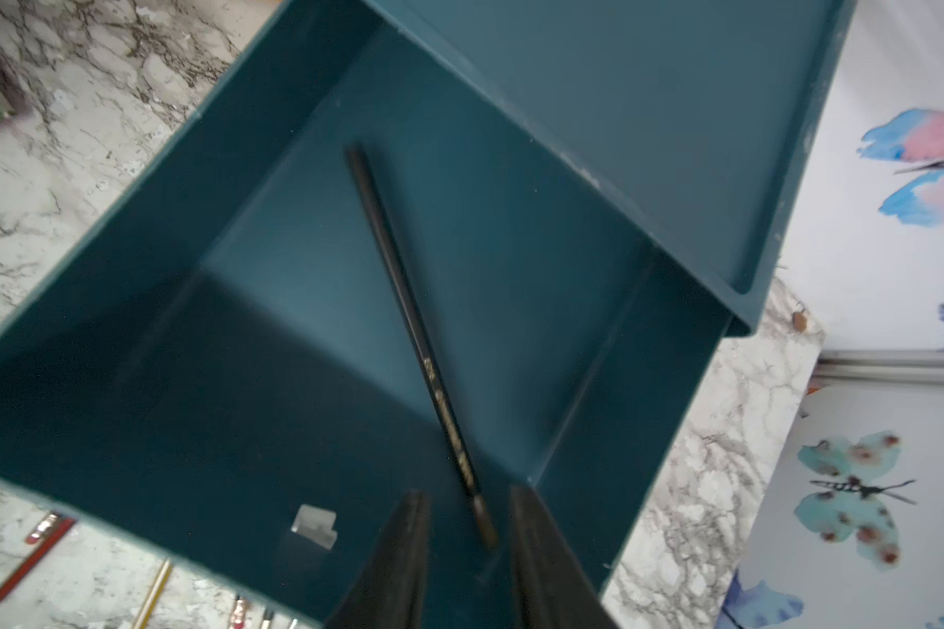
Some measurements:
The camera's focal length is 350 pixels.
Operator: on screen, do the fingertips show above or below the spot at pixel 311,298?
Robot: below
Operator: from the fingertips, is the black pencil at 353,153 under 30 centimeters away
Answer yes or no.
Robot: yes
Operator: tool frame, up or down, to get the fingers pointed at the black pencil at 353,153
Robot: up
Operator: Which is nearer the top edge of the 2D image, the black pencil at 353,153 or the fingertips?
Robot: the black pencil at 353,153
